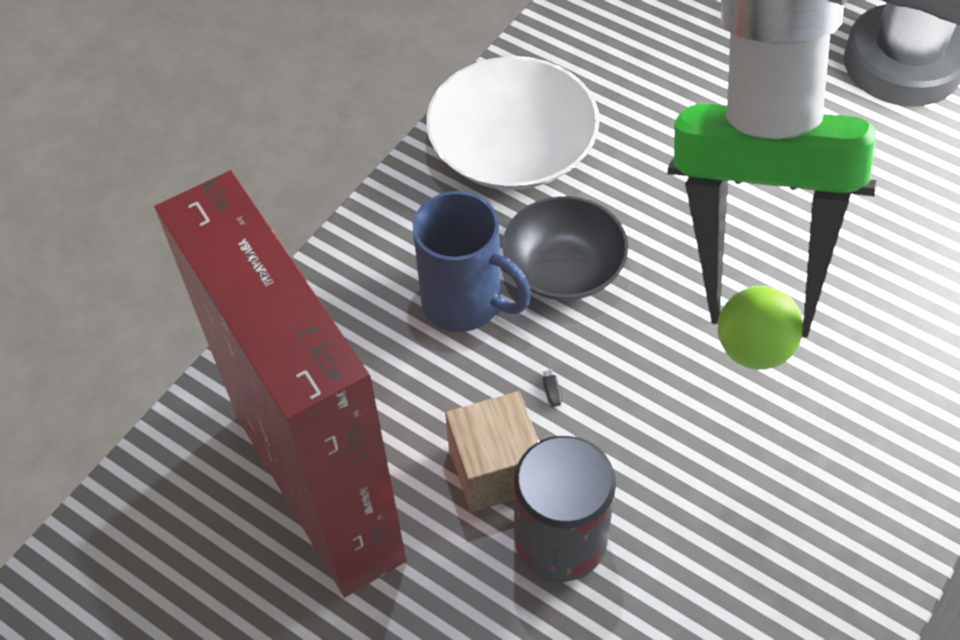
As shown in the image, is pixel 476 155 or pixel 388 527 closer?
pixel 388 527

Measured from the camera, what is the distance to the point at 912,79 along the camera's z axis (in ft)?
3.935

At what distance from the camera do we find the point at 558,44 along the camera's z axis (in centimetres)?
128.6

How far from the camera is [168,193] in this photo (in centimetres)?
218.2

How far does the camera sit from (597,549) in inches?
36.78

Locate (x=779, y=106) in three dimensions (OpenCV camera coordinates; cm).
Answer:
(17.5, -12.5, 72.7)

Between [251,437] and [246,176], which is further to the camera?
[246,176]

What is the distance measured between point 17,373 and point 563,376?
122.6 centimetres

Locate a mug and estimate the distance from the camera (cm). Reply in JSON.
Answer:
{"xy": [463, 279], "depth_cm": 102.9}

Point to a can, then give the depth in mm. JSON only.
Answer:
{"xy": [563, 507], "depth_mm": 881}

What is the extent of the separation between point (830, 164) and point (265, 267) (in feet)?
1.156

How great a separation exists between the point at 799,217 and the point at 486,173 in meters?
0.296

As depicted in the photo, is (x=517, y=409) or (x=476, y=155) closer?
(x=517, y=409)

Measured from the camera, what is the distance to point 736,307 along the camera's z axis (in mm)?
831

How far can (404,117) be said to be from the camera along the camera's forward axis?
2266 millimetres

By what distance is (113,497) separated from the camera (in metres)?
1.016

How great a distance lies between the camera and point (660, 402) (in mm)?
1051

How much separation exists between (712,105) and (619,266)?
1.057ft

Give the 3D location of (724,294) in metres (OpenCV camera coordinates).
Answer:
(0.219, -0.023, 1.110)
